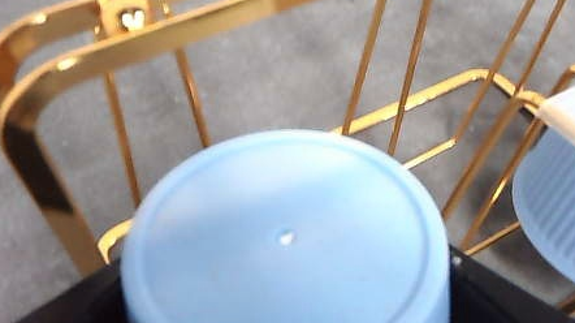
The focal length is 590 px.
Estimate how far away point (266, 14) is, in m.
0.11
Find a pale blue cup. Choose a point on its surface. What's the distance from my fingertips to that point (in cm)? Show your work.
Where the fingertips would meet: at (290, 265), depth ≈ 13.3 cm
Pale blue cup: at (285, 259), depth ≈ 9.9 cm
Ahead = object depth - fingertip depth = 9.9 - 13.3 = -3.4 cm
Right of the fingertips ≈ -0.1 cm
Down from the fingertips ≈ -0.8 cm
Total distance = √(ahead² + right² + down²) = √((-3.4)² + (-0.1)² + (-0.8)²) = 3.5 cm
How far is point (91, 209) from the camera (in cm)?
27.4
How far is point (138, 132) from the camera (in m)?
0.30
